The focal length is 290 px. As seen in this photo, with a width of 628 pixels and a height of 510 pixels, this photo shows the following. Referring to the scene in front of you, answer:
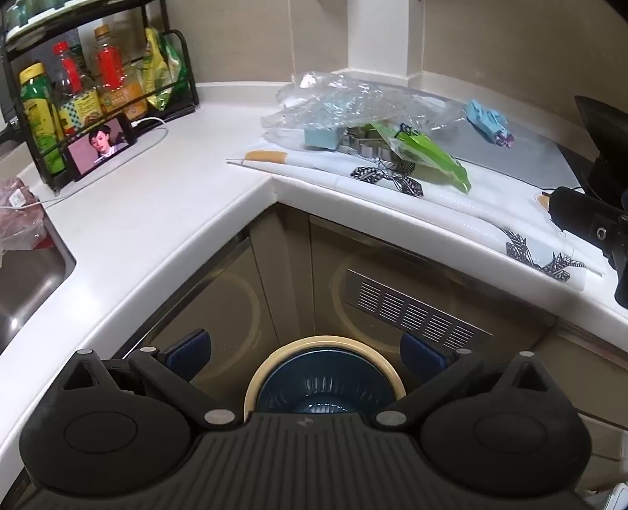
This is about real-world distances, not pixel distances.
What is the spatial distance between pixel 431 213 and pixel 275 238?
20.2 cm

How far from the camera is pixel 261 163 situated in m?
0.337

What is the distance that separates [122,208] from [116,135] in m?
0.268

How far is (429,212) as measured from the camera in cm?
26.1

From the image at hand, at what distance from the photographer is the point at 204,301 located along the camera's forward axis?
30.5 centimetres

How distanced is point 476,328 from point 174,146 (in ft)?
1.735

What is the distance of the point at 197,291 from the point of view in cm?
28.9

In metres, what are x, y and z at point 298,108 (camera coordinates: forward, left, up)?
(0.361, 0.015, 0.211)

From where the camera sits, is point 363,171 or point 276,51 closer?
point 363,171

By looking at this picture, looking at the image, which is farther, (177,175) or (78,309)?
(177,175)

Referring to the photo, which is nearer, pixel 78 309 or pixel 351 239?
pixel 78 309

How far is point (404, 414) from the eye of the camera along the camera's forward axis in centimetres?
6.0

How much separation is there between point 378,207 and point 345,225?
0.184 ft

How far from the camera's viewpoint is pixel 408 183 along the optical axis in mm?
282

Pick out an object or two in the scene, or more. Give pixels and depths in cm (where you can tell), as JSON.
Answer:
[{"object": "trash bin", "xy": [324, 383]}, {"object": "phone", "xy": [102, 147], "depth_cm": 43.5}, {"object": "pale blue box", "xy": [322, 137], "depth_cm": 33.0}, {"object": "sink", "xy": [24, 283]}, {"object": "green snack wrapper", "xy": [428, 155], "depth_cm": 26.9}, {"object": "crumpled blue wrapper", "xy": [489, 120], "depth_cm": 37.7}]

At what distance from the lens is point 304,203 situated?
0.331m

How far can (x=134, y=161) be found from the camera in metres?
0.420

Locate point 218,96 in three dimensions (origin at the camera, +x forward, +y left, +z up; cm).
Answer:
(56.7, 20.6, 38.0)
